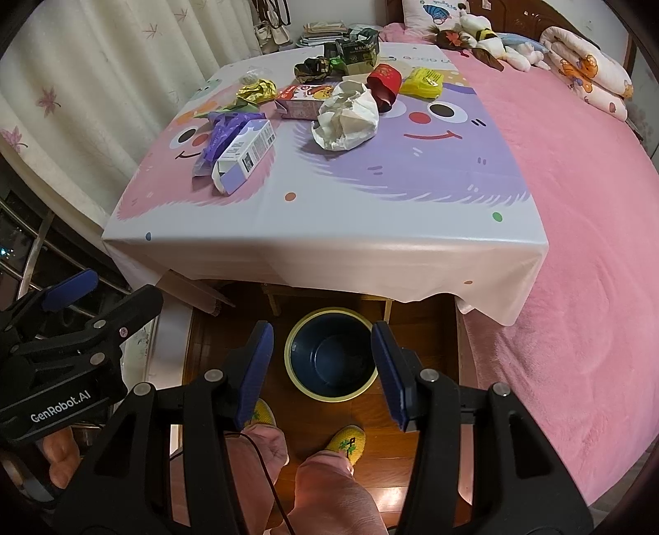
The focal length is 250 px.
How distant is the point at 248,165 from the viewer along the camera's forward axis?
0.281 metres

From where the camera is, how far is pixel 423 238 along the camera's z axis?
21.6 cm

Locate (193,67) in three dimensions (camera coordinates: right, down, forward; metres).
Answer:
(-0.399, -0.576, 0.511)

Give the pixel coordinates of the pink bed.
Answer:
(577, 247)

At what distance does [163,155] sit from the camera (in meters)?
0.374

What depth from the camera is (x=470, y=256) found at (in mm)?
218

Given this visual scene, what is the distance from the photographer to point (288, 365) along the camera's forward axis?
0.546 meters

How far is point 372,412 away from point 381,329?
71.9cm

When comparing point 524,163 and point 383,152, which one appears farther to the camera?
point 524,163

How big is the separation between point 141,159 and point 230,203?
0.423 meters

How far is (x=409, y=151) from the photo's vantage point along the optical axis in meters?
0.264

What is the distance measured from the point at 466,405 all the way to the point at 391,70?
413mm

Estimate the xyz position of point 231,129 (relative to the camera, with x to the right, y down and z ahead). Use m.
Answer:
(-0.125, -0.172, 0.285)

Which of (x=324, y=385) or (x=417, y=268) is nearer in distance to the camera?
(x=417, y=268)

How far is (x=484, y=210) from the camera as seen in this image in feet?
0.706

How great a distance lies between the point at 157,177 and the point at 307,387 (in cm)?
55.7

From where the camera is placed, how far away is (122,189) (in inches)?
16.22

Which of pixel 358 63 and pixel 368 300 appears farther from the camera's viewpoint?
pixel 368 300
